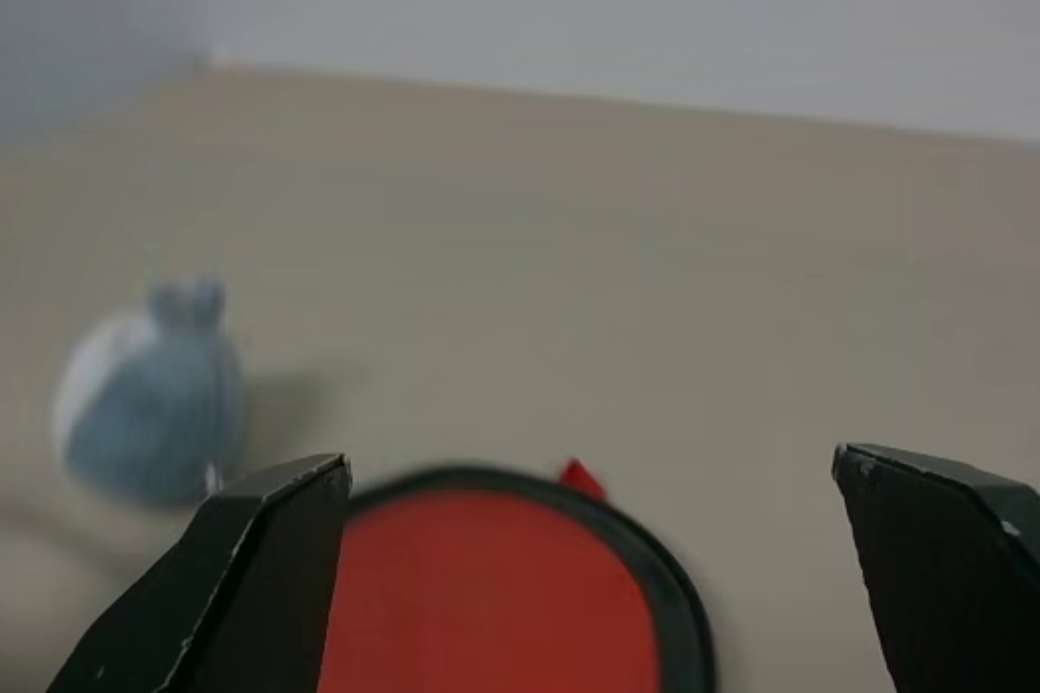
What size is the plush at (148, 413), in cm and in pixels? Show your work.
Actual size ≈ 7.7 cm
Endpoints: (135, 310), (160, 504)
Size in pixels = √((160 − 135)² + (504 − 310)²) = 196 px
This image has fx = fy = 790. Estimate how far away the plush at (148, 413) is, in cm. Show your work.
Depth = focal length × actual size ÷ size in pixels = 790 × 7.7 ÷ 196 = 31.0 cm
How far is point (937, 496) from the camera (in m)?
0.079
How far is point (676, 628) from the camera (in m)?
0.255
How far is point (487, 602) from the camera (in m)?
0.269
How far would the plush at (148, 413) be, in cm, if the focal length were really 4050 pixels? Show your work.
Depth = focal length × actual size ÷ size in pixels = 4050 × 7.7 ÷ 196 = 159.1 cm
